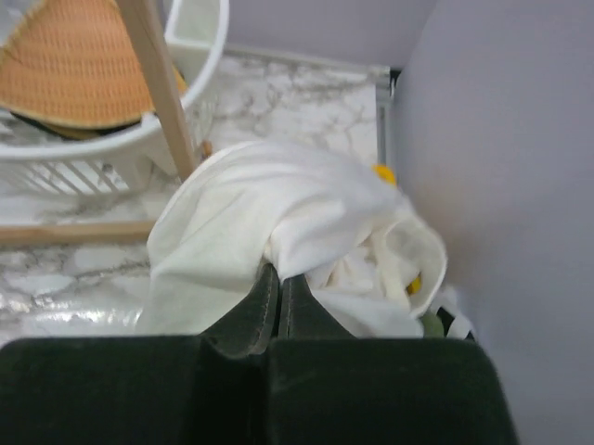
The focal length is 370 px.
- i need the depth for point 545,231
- About 12.5 inches.
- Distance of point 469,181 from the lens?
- Maybe 17.1 inches.
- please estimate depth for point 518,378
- 12.9 inches.
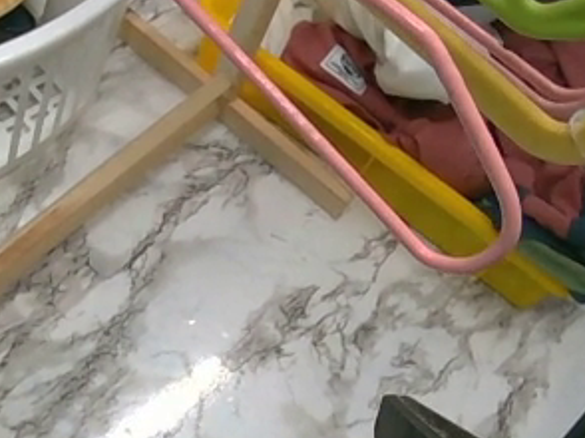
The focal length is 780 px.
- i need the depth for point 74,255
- About 21.3 inches.
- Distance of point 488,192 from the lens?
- Maybe 24.1 inches.
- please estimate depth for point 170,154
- 24.4 inches.
